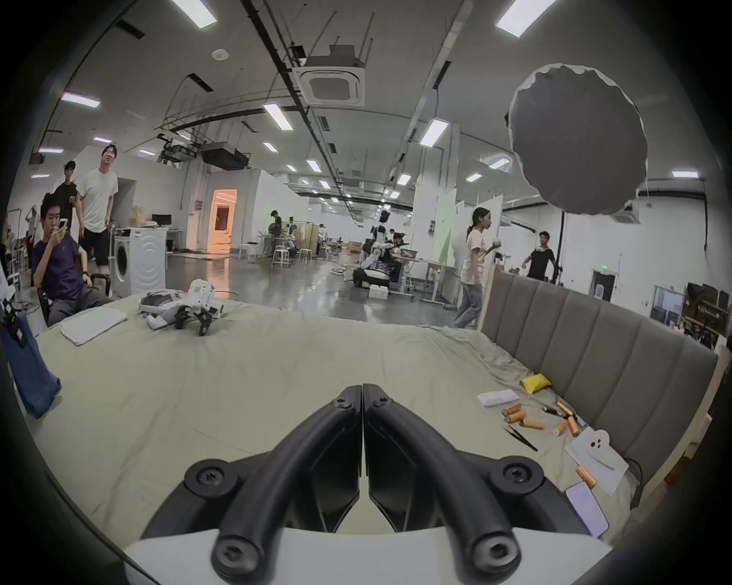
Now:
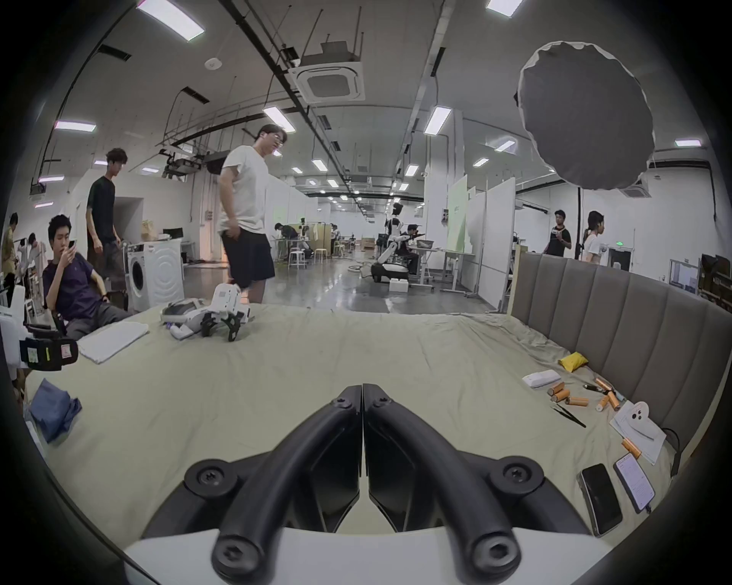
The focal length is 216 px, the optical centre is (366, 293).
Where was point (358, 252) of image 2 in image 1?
[344, 255]
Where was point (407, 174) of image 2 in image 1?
[400, 182]
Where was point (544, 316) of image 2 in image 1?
[511, 336]
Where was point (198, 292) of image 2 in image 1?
[179, 282]
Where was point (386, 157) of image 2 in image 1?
[380, 164]
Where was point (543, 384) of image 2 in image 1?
[498, 403]
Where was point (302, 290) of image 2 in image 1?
[284, 289]
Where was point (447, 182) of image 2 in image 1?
[437, 193]
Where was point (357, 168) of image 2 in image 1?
[350, 171]
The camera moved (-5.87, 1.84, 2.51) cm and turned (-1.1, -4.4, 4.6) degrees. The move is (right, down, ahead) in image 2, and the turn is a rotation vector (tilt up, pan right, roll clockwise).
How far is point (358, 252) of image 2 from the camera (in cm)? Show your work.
In image 1: (344, 255)
Lens distortion: small
With the camera's turn undone = (344, 255) rotated by (1.1, 4.4, -4.6) degrees = (357, 252)
Parallax in x = 357 - 358 = -1 px, too small to triangulate
Depth ≈ 667.3 cm
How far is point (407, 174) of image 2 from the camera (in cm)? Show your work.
In image 1: (400, 182)
Lens distortion: too large to triangulate
Depth ≈ 632.6 cm
